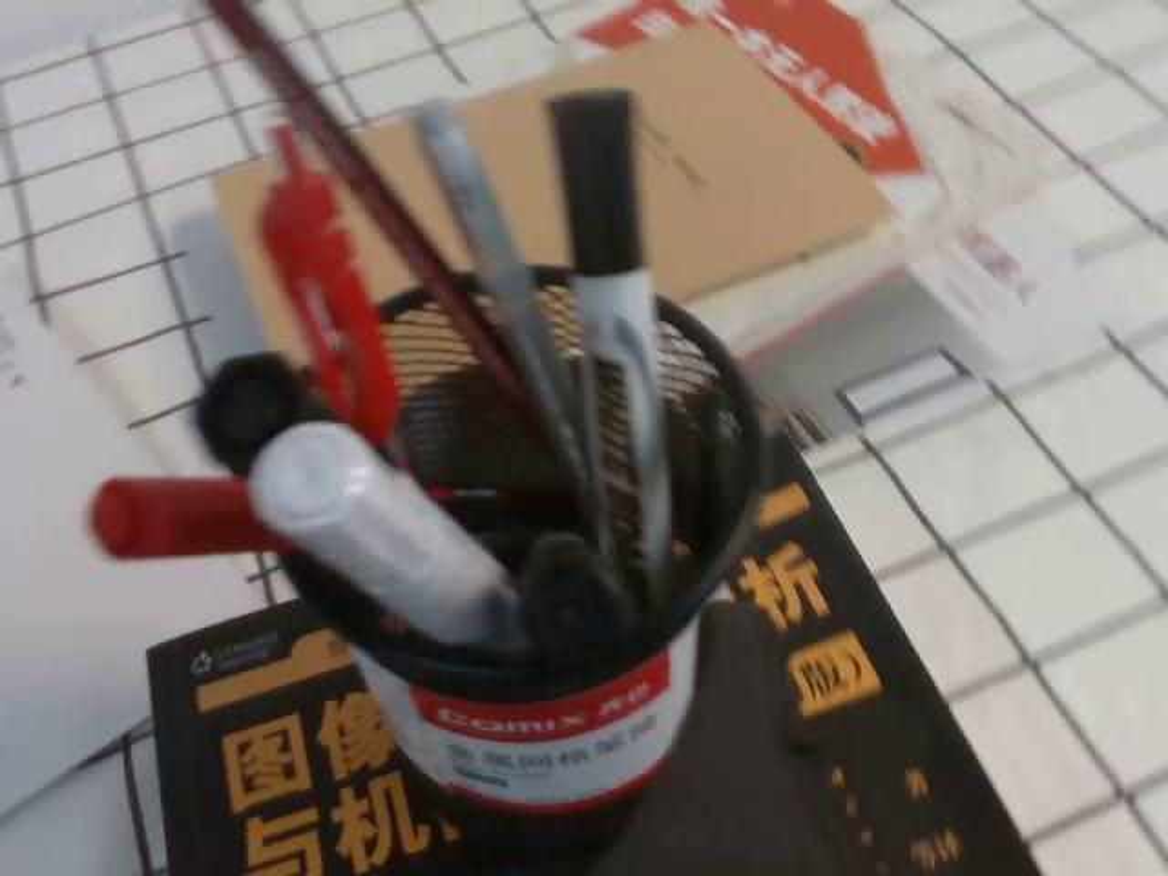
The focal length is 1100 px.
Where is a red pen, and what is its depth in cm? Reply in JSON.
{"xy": [143, 519], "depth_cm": 14.3}
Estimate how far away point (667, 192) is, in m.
0.374
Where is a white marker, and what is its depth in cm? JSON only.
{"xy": [325, 491], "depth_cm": 12.5}
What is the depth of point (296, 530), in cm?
12.6
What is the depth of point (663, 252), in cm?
35.6
